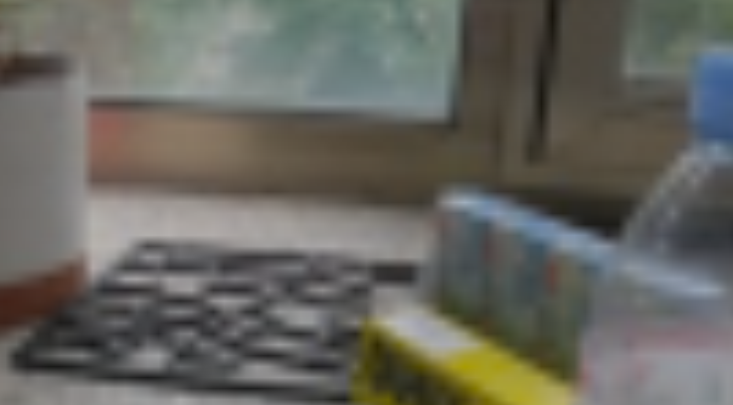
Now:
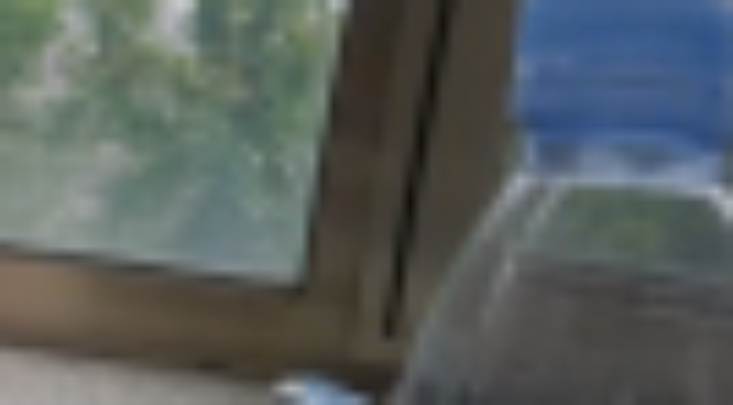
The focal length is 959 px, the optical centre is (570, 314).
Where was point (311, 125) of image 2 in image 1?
out of view
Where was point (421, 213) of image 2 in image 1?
[557, 51]
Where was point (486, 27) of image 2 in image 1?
out of view
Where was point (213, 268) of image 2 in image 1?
[369, 109]
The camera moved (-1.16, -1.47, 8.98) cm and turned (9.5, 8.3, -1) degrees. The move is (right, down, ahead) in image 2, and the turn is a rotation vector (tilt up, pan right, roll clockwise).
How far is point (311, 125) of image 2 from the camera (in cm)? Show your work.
Same point in image 1: out of view, so can't triangulate
Estimated depth ≈ 80.8 cm
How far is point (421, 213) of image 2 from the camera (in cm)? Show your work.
Same point in image 1: (557, 51)
Lens distortion: small
Without the rotation = (557, 51) rotated by (-9.5, -8.3, 1) degrees = (422, 213)
Disparity in x = 422 − 421 = 1 px, too small to triangulate
Estimated depth ≈ 72.4 cm
